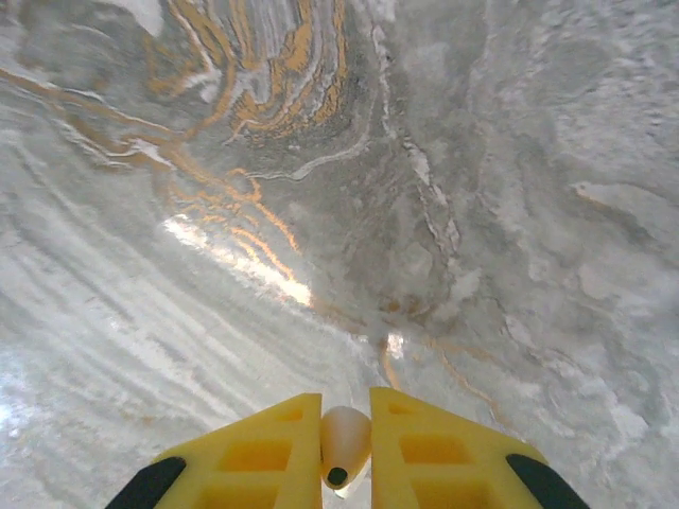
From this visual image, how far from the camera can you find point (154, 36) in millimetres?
92

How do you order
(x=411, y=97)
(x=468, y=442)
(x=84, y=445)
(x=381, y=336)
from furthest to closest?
(x=84, y=445) → (x=381, y=336) → (x=411, y=97) → (x=468, y=442)

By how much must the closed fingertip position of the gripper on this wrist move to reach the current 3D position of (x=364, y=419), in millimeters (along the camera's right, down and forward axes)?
(4, 2, 0)

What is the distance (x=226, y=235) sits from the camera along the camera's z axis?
108mm

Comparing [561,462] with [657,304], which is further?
[561,462]

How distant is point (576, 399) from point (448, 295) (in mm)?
46

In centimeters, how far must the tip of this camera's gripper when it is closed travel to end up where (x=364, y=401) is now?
3.0

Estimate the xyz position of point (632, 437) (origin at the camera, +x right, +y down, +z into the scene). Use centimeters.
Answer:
(8.0, 5.0, 11.2)

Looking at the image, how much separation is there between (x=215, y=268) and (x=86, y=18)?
0.214 ft

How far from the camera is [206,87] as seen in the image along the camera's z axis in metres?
0.095

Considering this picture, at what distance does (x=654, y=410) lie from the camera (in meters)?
0.108

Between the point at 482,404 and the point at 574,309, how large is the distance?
0.120ft

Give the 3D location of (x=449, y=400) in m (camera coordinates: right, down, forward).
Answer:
(0.031, 0.041, 0.117)

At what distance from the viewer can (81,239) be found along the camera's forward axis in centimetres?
11.5

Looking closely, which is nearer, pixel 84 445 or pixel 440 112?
pixel 440 112

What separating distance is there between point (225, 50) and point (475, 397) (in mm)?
109

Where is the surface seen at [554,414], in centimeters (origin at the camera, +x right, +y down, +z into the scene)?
(5.9, 4.4, 11.3)

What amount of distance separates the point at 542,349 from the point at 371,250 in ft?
0.168

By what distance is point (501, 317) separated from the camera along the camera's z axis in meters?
0.105

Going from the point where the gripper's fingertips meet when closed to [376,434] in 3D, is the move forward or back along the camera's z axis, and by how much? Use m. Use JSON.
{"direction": "back", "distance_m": 0.022}

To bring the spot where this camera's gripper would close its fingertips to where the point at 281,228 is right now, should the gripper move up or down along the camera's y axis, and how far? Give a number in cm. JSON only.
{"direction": "up", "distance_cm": 4.2}

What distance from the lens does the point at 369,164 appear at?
0.096 meters

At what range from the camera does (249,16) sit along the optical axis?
8.8 cm

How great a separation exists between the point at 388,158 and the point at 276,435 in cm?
6.2

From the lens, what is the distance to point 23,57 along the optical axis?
9.9 centimetres

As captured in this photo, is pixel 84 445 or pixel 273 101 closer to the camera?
pixel 273 101

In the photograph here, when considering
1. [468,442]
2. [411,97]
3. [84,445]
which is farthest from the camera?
[84,445]
